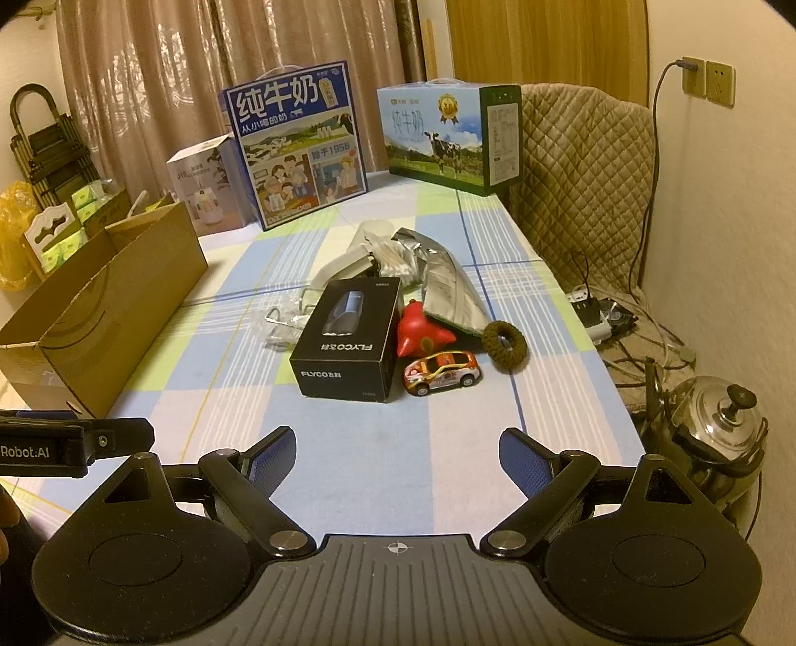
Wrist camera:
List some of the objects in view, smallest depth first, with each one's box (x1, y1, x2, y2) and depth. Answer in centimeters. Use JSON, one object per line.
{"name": "black shaver box", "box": [290, 277, 402, 402], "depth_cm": 30.4}
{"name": "toy car", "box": [404, 350, 482, 396], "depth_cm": 30.7}
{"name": "red rubber toy", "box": [397, 300, 456, 358], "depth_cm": 31.7}
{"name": "blue milk carton box", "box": [222, 61, 368, 229], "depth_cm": 55.9}
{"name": "green milk carton box", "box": [377, 82, 521, 195], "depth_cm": 57.2}
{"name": "white cardboard box", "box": [167, 134, 259, 236], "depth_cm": 59.1}
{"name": "beige quilted chair", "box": [510, 84, 654, 294], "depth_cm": 74.3}

